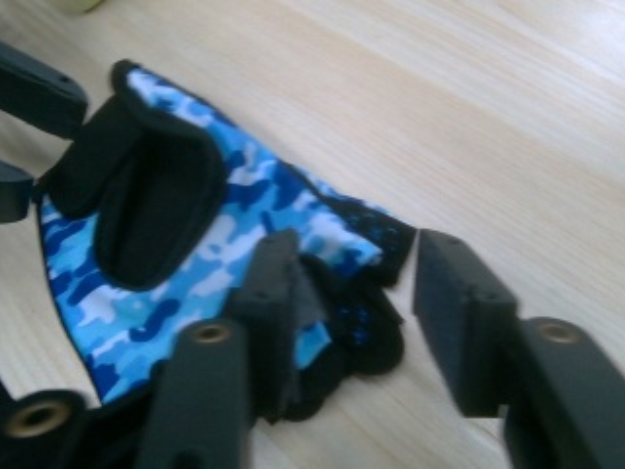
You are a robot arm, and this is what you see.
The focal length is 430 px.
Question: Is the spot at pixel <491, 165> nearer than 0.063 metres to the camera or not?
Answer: no

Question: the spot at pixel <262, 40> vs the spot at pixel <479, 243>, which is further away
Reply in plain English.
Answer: The spot at pixel <262, 40>.

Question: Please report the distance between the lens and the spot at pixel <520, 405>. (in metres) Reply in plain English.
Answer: Its depth is about 0.066 metres.

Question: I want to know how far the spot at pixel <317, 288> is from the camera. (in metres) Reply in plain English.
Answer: 0.125 metres, roughly.

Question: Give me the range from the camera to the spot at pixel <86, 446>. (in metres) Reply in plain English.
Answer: Depth: 0.055 metres.

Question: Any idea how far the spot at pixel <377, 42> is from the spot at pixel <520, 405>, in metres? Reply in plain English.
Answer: 0.166 metres

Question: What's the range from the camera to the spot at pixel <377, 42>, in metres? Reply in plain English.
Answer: It's roughly 0.188 metres from the lens.

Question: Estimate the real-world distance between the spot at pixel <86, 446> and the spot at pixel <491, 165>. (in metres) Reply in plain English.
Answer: They're about 0.146 metres apart.

